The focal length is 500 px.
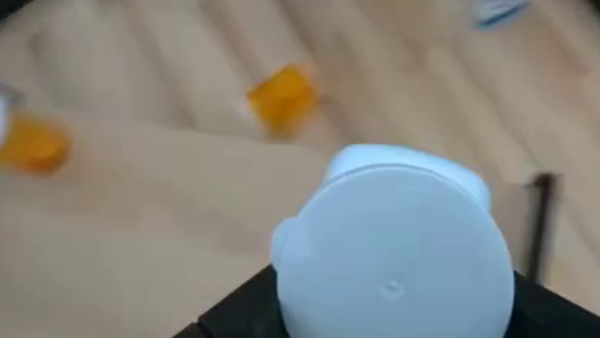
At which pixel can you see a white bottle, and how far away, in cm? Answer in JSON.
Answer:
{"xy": [391, 289], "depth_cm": 8.3}

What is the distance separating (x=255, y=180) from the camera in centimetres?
34.9

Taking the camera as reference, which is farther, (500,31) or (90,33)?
(90,33)

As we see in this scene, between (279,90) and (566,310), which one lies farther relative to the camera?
(279,90)

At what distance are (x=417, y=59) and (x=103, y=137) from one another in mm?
294

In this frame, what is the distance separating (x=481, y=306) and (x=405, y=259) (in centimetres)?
1.5

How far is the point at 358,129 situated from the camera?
492mm

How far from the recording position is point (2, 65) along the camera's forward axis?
625mm

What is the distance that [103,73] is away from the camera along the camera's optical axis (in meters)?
0.585

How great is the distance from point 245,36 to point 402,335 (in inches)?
19.70

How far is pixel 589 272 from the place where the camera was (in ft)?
1.337

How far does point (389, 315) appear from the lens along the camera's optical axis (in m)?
0.083

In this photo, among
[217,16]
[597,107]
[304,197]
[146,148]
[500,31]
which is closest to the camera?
[304,197]

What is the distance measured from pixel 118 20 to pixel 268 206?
368mm

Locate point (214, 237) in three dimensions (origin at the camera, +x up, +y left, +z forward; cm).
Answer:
(-4.7, 5.7, 34.7)

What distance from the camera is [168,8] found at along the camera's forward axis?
0.582 meters

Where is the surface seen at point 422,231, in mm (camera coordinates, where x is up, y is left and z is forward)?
(-11, -21, 83)

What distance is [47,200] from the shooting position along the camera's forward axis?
389 mm
